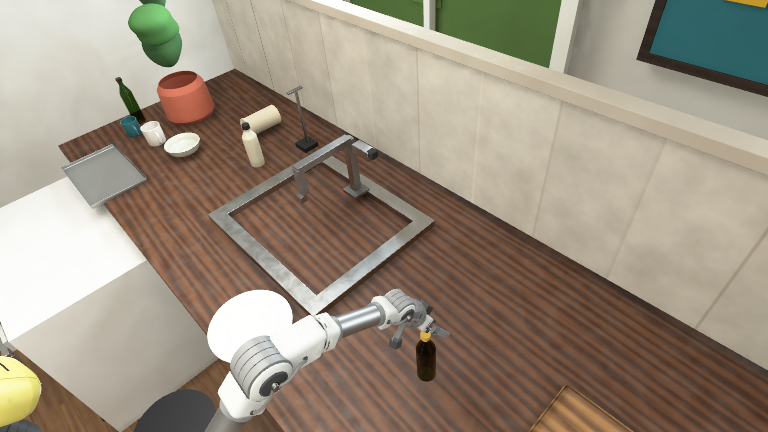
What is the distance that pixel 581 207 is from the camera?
4.759 ft

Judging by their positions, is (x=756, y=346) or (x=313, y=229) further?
(x=313, y=229)

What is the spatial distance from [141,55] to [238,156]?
1.604 metres

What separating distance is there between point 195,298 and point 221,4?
1.710m

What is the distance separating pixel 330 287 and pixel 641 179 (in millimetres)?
1009

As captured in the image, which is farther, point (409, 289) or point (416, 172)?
point (416, 172)

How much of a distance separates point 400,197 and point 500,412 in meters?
0.944

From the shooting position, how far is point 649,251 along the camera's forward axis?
1353 millimetres

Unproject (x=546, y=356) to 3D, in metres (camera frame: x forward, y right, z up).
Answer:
(1.388, 0.489, -0.423)

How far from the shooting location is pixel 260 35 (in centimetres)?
238.6

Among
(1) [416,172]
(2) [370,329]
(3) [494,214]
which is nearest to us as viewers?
(2) [370,329]

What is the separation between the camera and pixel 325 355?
144.5cm

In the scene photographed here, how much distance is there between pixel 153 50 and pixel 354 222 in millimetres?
1323

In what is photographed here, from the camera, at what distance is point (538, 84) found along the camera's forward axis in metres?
1.314

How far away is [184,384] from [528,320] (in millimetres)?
1845

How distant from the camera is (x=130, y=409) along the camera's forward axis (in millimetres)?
2221

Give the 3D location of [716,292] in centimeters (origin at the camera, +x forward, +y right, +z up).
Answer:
(126.5, 91.2, -21.0)

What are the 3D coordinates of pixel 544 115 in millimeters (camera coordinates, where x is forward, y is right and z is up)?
(1368, 476, 298)

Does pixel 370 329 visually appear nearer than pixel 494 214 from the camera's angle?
Yes

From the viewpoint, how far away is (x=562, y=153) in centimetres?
139.4

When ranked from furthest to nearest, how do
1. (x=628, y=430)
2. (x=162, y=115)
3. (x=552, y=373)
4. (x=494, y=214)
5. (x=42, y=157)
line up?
(x=42, y=157)
(x=162, y=115)
(x=494, y=214)
(x=552, y=373)
(x=628, y=430)

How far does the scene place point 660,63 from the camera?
187.9 centimetres

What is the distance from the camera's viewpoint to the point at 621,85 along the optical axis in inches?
84.89
